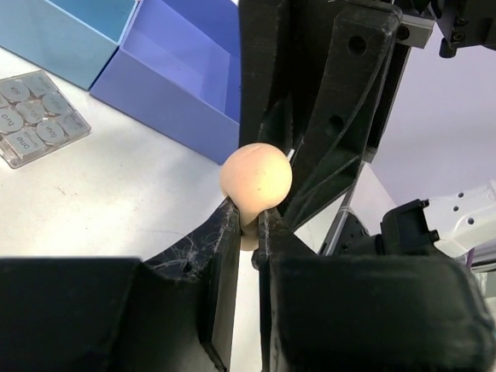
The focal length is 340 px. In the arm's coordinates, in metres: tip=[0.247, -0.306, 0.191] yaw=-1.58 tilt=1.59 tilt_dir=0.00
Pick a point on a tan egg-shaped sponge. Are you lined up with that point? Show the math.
Tan egg-shaped sponge: pixel (256, 173)
Where the gripper would land if lowered vertically: (249, 207)
Error right in the image ≈ -0.013 m (as if seen from straight overhead; perspective puts the point's pixel right of the landing spot)
Error up in the image ≈ 0.001 m
Image right, in the arm's axes = (cos(yaw), sin(yaw)) = (cos(-1.58), sin(-1.58)) = (-0.009, -1.000)
Image up, in the arm's axes = (-sin(yaw), cos(yaw)) = (1.000, -0.009)
Move = error right × image right + error up × image up = -0.013 × (-0.009, -1.000) + 0.001 × (1.000, -0.009) = (0.001, 0.013) m
New position = tip + move = (0.247, -0.306) + (0.001, 0.013) = (0.248, -0.293) m
Distance to move = √(0.001² + 0.013²) = 0.013 m
Lined up (within 0.02 m)? 0.013 < 0.02, so yes
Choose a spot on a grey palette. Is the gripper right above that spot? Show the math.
Grey palette: pixel (34, 120)
Where the gripper would land if lowered vertically: (249, 207)
Error right in the image ≈ -0.092 m
Error up in the image ≈ 0.115 m
Image right, in the arm's axes = (cos(yaw), sin(yaw)) = (cos(-1.58), sin(-1.58)) = (-0.009, -1.000)
Image up, in the arm's axes = (-sin(yaw), cos(yaw)) = (1.000, -0.009)
Move = error right × image right + error up × image up = -0.092 × (-0.009, -1.000) + 0.115 × (1.000, -0.009) = (0.116, 0.091) m
New position = tip + move = (0.247, -0.306) + (0.116, 0.091) = (0.363, -0.215) m
Distance to move = √(0.116² + 0.091²) = 0.147 m
Lined up (within 0.02 m)? 0.147 ≥ 0.02, so no
